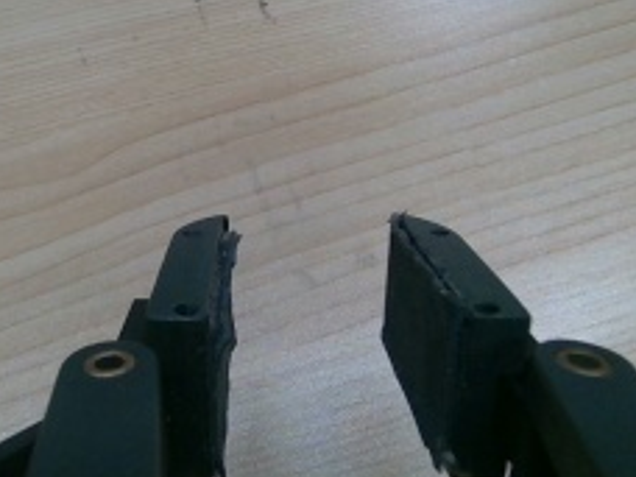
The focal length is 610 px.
How far is point 143,196 from me, looking through this camera, in cm? No need to be exact. Answer: 17 cm.
Which is farther away in this picture, point 372,475 or point 383,26? Answer: Point 383,26 is the more distant one.
Which of point 475,188 or point 453,12 is the shorter distance from the camera? Answer: That would be point 475,188.
Along the viewing direction, how far away is point 54,87, in cm? No need to be exact. Answer: 19 cm from the camera.
How far back from the lens is point 587,135, in cm? No need to be exact. Answer: Estimated at 18 cm.
Give me the direct distance from point 587,135 to point 143,196. I need it in cm. No need to be exact. Answer: It's about 13 cm.
Estimate how far point 372,475 lies from point 383,26 in the physical scene. I need it in cm. No need to be exact. Answer: Approximately 14 cm.
